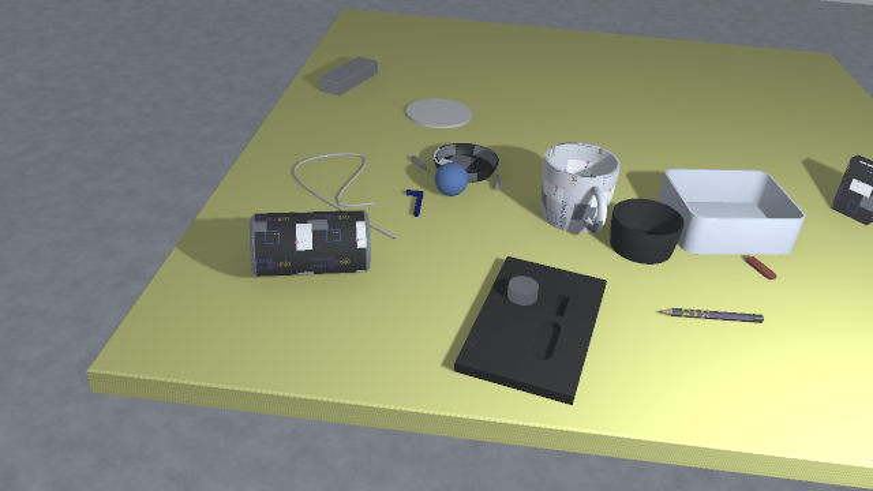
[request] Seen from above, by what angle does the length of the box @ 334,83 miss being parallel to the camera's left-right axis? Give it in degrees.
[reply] 63
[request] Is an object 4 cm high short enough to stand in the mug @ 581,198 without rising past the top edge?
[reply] Yes
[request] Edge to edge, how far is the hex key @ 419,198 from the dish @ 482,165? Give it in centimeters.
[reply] 5
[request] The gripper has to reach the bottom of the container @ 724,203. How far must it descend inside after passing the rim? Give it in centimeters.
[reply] 5
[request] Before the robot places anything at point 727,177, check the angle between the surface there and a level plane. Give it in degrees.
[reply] 88
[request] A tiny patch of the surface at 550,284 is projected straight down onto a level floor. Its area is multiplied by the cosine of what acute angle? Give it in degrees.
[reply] 0
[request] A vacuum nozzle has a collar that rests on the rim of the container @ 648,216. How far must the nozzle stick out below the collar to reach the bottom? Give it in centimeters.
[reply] 4
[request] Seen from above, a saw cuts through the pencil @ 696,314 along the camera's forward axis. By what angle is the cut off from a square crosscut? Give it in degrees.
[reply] 3
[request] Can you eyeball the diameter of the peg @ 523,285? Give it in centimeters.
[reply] 3
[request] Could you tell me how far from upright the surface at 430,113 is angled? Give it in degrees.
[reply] 90
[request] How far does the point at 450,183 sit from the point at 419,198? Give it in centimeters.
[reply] 4
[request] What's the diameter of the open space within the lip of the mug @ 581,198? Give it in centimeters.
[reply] 8
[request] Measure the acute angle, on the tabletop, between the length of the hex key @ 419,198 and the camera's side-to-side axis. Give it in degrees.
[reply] 85
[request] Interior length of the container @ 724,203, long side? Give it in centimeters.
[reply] 13
